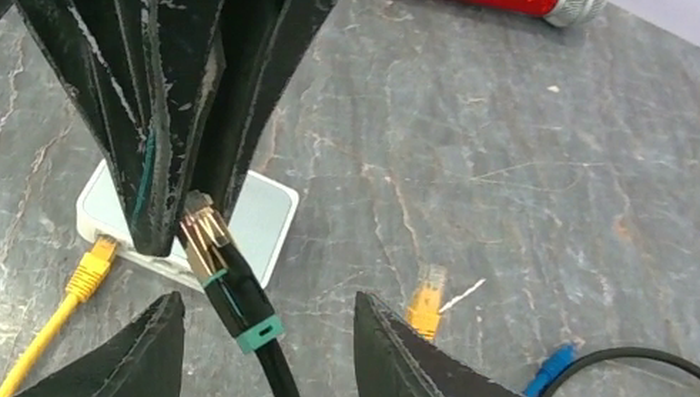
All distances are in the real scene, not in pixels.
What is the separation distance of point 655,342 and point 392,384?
1.270 ft

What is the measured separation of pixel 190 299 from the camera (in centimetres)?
31.3

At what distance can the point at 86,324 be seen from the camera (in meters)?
0.285

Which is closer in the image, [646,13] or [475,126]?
[475,126]

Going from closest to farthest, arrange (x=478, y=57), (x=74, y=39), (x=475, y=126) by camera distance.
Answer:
(x=74, y=39), (x=475, y=126), (x=478, y=57)

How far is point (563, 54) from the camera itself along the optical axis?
0.547 metres

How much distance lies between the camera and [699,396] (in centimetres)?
41.5

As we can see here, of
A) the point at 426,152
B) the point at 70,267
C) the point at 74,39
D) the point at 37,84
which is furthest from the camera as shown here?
the point at 426,152

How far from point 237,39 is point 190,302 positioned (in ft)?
0.661

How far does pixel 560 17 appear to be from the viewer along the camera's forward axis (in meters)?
0.536

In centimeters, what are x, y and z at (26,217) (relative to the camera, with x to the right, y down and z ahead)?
(-16.7, 1.0, 29.9)

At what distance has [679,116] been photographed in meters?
0.566

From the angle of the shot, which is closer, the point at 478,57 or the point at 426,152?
the point at 426,152

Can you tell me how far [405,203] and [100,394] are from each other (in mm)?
329

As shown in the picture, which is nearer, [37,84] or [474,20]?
[37,84]

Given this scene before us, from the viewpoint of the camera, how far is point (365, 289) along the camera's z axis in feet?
1.172

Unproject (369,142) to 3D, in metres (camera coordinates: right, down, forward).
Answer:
(0.012, -0.037, 0.415)

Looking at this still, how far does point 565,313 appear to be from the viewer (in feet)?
1.334

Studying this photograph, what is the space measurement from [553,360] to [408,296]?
0.305 feet

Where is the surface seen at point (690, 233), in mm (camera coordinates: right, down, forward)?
(253, 27, 493)

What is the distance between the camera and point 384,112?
17.06 inches

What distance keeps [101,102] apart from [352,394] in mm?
225

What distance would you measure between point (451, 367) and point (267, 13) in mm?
82
